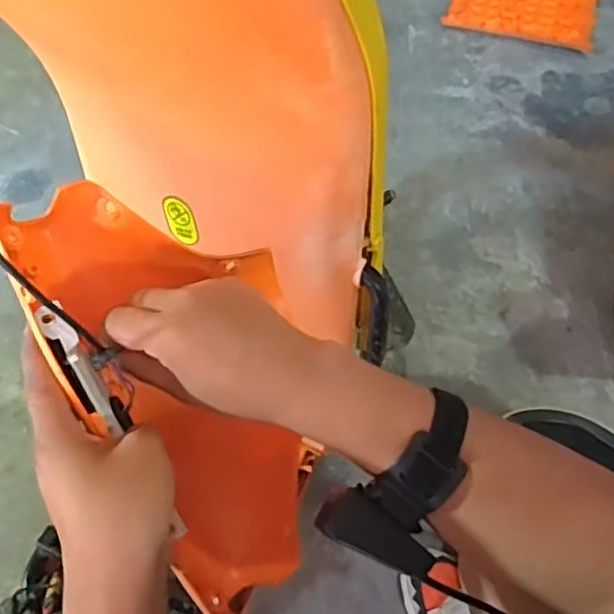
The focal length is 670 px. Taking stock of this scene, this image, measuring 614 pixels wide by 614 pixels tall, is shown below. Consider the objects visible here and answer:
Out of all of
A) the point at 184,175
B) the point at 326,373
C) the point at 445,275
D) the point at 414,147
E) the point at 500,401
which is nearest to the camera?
the point at 326,373

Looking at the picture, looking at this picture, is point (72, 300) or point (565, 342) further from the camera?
point (565, 342)

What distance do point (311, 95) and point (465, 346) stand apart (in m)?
0.693

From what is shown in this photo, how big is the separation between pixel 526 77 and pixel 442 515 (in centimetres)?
125.5

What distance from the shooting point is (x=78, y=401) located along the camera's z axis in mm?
379

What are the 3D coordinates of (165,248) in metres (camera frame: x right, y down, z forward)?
(-0.096, -0.040, 0.460)

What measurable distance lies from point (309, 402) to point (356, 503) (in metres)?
0.067

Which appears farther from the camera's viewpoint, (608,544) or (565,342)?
(565,342)

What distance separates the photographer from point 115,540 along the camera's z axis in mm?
326

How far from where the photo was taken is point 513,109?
1375 mm

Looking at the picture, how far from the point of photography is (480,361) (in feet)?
3.420

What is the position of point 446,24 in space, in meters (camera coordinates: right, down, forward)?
(0.323, -0.651, 1.541)

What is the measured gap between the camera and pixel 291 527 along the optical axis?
0.461 m

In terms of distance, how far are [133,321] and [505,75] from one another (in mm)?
1259

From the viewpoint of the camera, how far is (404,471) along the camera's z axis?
37.8 cm

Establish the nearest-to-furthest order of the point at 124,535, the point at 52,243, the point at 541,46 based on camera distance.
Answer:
the point at 124,535 → the point at 52,243 → the point at 541,46

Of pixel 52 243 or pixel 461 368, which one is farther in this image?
pixel 461 368

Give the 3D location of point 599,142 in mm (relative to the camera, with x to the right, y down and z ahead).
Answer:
(594, -332, 1340)

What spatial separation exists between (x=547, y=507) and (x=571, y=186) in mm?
1039

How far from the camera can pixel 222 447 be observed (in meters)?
0.474

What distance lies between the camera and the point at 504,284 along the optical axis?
1.118m

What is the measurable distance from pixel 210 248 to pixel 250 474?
222 mm

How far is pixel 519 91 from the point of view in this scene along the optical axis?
1.390 m
